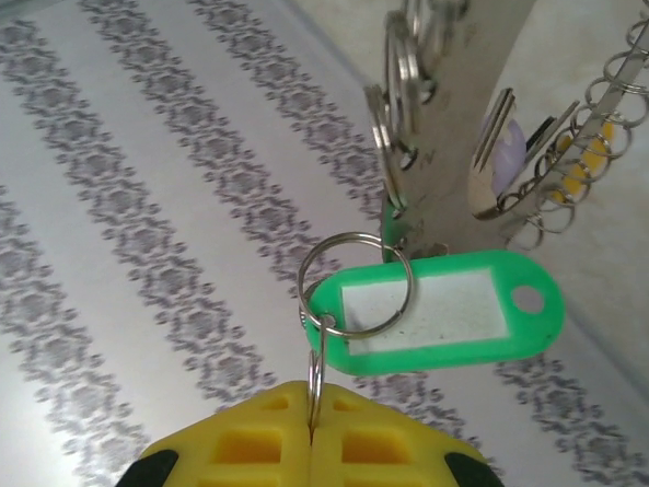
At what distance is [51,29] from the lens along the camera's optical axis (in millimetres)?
581

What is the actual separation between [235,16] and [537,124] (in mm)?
452

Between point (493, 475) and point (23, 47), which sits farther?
point (23, 47)

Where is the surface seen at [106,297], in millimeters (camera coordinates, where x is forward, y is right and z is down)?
(465, -241, 59)

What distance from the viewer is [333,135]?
0.566 metres

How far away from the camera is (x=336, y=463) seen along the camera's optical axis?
0.061 meters

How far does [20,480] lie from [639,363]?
624mm

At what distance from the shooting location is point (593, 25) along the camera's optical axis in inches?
12.15

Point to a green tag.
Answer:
(448,312)

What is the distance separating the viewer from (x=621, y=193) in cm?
36.0

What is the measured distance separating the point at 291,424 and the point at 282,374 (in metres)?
0.401

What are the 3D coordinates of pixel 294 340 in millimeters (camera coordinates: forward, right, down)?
(470, -32, 107)

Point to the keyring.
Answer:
(623,88)

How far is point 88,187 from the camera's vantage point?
1.662ft

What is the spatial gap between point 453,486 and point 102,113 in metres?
0.608

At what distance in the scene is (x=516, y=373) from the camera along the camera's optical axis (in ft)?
1.579

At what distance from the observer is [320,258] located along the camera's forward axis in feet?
1.651

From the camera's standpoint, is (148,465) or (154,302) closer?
(148,465)

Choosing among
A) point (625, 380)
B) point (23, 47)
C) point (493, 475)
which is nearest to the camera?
point (493, 475)
